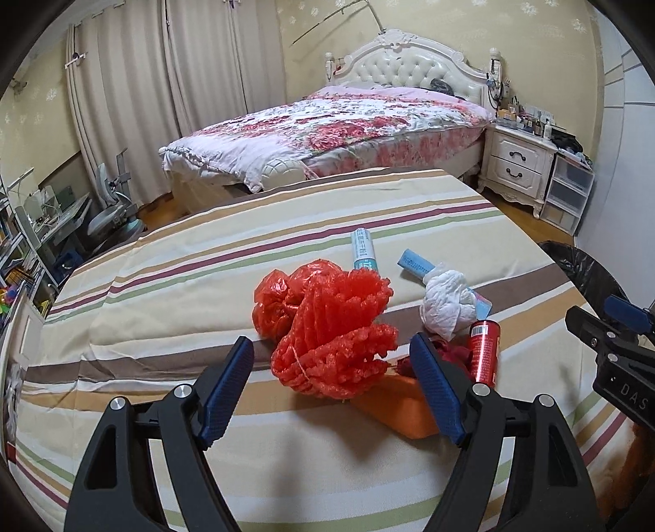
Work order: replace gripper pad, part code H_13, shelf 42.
is the point at column 308, row 198 behind the red plastic bag seen at column 278, row 295 depth-wise
Reply YES or NO. -> YES.
Quick one: depth of the crumpled white tissue seen at column 446, row 307? Use cm. -> ~15.0 centimeters.
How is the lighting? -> Bright and fairly even
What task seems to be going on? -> The robot seems to be clearing items off a table, perhaps into a bin.
Check: the red can seen at column 485, row 352 nearer than 6 centimeters to camera? Reply YES or NO. -> NO.
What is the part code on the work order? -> The part code is H_13.
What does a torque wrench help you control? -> It helps you control how tightly a bolt or nut is turned.
nearer the camera? the blue packet seen at column 418, row 266 or the striped table seen at column 164, row 287 -> The blue packet.
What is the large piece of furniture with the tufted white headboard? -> A bed
